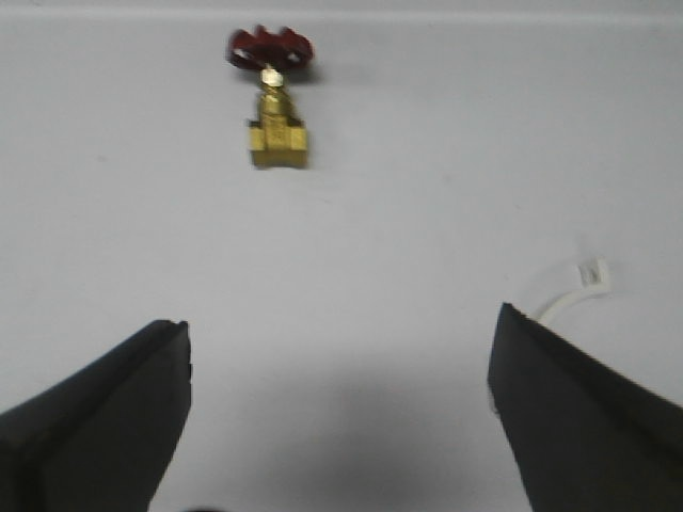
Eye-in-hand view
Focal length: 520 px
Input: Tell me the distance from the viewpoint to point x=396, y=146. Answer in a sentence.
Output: Its depth is about 33.6 centimetres.
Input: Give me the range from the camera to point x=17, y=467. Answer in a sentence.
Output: It's about 6.1 centimetres away.
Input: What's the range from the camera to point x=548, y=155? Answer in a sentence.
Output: The depth is 34.2 centimetres.
